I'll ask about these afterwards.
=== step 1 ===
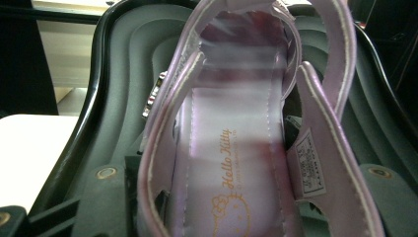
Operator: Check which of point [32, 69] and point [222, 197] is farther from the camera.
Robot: point [32, 69]
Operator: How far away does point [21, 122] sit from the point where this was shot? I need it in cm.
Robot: approximately 37.3 centimeters
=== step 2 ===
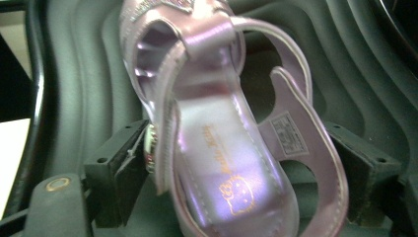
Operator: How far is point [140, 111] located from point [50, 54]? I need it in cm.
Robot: approximately 7.8 centimeters
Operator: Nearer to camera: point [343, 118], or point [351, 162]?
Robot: point [351, 162]
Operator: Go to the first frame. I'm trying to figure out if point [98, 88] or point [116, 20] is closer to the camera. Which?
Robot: point [98, 88]
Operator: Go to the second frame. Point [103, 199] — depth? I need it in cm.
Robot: approximately 6.8 centimeters
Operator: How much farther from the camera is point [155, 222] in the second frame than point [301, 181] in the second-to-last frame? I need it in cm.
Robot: 2.3 centimeters
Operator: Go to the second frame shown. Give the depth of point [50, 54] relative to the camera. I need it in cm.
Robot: approximately 14.8 centimeters
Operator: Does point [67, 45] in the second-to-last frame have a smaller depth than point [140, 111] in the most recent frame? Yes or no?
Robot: no
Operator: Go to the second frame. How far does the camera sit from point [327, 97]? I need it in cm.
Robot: approximately 14.8 centimeters
